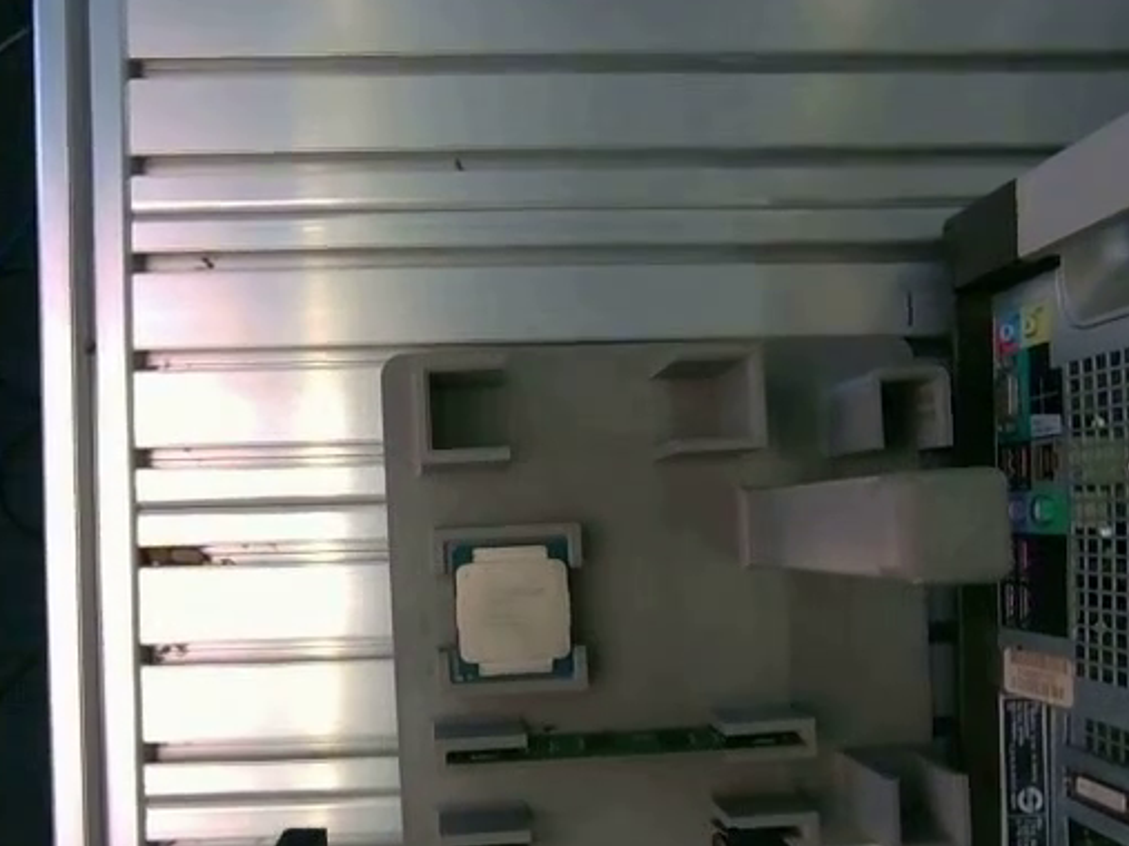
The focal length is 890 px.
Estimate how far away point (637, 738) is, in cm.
34.9
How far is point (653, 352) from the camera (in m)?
0.35
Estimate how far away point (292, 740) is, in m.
0.35
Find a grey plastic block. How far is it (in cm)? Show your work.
Pixel: (927, 526)
Opposite edges: (876, 477), (876, 575)
Size in pixels = 575 - 477 = 98 px
True size ~ 2.6 cm
Depth = focal length * true size / size in pixels = 890 * 2.6 / 98 = 23.6 cm
